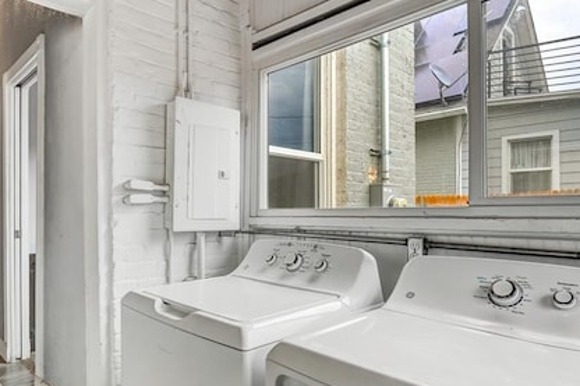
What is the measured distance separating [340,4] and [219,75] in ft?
2.23

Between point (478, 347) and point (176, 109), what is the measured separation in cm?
144

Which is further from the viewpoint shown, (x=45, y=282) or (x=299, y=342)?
(x=45, y=282)

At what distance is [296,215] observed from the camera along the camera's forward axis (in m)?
2.01

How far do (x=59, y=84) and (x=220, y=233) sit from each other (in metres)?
1.14

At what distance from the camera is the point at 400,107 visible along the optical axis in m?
1.83

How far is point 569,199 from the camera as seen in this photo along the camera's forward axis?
1271 millimetres

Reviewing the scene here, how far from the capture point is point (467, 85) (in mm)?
1561

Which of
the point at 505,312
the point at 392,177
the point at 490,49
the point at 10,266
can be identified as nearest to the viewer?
the point at 505,312

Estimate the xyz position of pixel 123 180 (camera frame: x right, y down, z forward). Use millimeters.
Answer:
(-706, -52, 1694)

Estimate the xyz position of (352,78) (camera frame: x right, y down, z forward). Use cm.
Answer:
(28, -54, 204)

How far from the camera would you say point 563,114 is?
1.38 meters

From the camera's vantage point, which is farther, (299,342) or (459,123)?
(459,123)

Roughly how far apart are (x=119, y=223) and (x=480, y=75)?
1.47 metres

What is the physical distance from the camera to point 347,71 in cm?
205

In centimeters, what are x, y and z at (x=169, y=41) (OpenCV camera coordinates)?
(-56, -69, 190)

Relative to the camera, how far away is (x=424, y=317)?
1.18m

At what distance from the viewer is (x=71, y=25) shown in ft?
6.34

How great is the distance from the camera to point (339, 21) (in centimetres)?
184

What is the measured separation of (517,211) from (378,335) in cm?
67

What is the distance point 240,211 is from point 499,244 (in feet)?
3.96

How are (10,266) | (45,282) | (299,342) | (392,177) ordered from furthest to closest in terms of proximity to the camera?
(10,266) → (45,282) → (392,177) → (299,342)
